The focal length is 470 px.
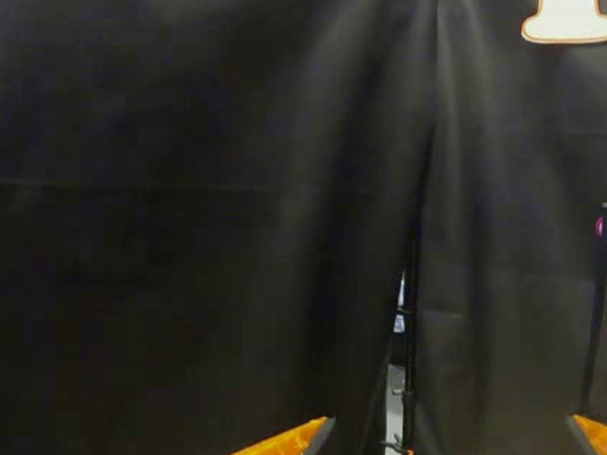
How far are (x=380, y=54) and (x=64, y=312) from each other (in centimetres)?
58.3

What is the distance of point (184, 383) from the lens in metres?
0.496

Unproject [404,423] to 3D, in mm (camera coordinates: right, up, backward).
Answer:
(180, -453, -847)

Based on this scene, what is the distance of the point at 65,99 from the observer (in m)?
0.377

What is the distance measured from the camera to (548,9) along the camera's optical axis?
647 mm

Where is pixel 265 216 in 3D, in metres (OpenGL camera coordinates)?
(-0.046, 0.014, -0.554)

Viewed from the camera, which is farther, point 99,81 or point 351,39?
point 351,39

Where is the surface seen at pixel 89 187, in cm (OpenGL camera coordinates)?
(-21.0, 4.1, -41.2)

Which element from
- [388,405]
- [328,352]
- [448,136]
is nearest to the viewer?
[328,352]

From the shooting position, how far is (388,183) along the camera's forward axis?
2.307 ft

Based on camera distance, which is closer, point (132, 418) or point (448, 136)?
point (132, 418)

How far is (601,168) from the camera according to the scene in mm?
616

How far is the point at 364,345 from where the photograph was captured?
702 mm

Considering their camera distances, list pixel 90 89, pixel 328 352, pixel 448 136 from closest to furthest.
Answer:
pixel 90 89, pixel 328 352, pixel 448 136

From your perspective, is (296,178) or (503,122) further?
(503,122)

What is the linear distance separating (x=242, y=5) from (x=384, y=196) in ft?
1.252

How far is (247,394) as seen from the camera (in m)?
0.553

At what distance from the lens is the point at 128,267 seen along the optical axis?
0.448 metres

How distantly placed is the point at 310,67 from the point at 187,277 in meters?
0.327

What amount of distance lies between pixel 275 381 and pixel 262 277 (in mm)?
161

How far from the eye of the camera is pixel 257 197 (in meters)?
0.544

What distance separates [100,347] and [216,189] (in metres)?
0.228

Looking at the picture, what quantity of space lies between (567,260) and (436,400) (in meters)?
0.398
